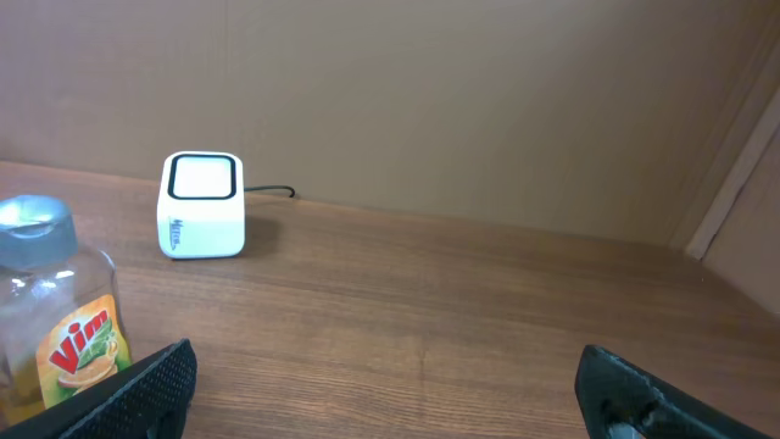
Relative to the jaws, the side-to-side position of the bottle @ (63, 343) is sixteen centimetres left.
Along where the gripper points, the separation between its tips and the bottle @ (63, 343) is eight centimetres.
